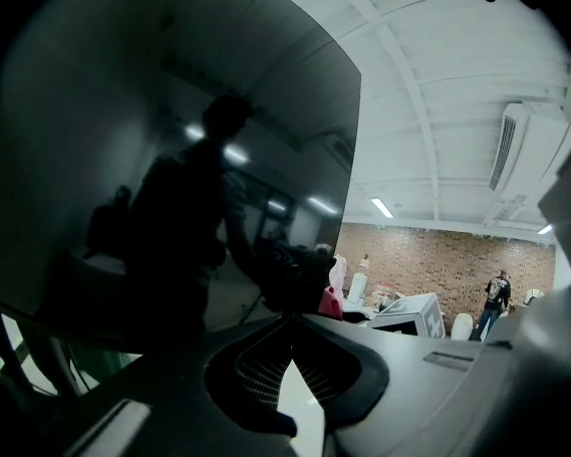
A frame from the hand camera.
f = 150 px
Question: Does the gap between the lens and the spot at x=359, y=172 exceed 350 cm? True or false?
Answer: False

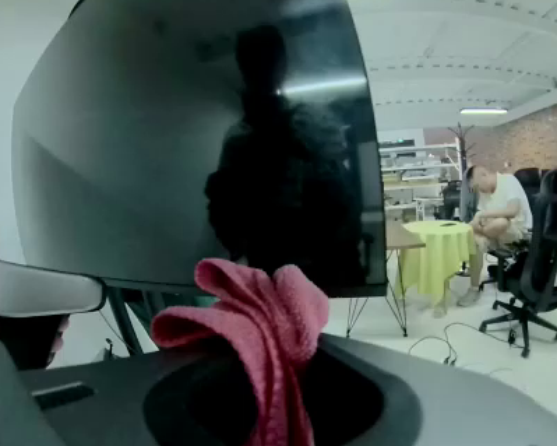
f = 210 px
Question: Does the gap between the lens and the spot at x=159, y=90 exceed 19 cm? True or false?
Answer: True

